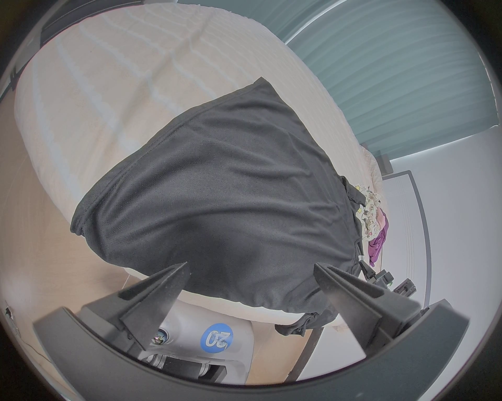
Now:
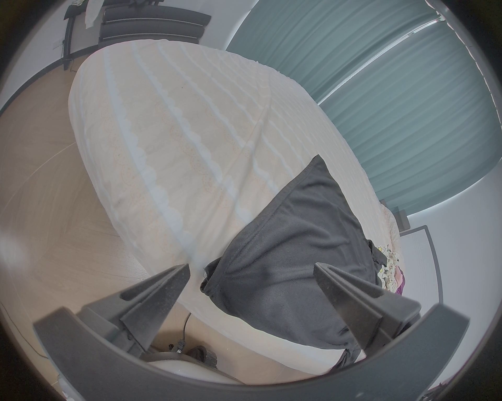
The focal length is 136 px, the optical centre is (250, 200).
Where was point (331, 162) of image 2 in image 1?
[289, 91]
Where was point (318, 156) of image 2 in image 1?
[261, 78]
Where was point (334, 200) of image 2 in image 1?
[284, 125]
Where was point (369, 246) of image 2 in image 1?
[342, 182]
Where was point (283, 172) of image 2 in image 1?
[199, 93]
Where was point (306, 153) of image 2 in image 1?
[245, 77]
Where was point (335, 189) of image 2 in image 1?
[289, 116]
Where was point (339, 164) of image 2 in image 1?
[302, 95]
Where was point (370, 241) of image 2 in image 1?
[344, 178]
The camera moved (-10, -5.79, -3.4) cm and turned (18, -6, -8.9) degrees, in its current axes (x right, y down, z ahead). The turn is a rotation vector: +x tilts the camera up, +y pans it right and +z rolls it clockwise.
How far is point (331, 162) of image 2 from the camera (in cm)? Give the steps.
Match in image 1: (289, 91)
Lens distortion: too large to triangulate
Depth by eye: about 45.6 cm
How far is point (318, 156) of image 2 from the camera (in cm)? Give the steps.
Match in image 1: (261, 78)
Lens distortion: too large to triangulate
Depth by eye: about 35.0 cm
